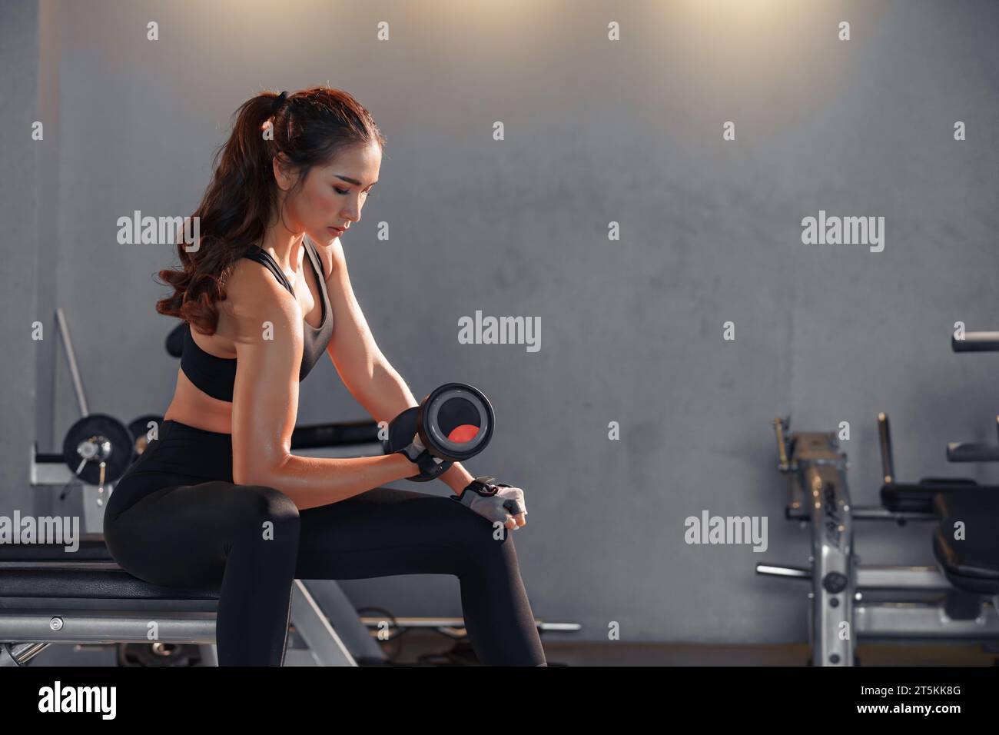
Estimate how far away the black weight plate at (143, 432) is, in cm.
297.1
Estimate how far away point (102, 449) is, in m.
2.814
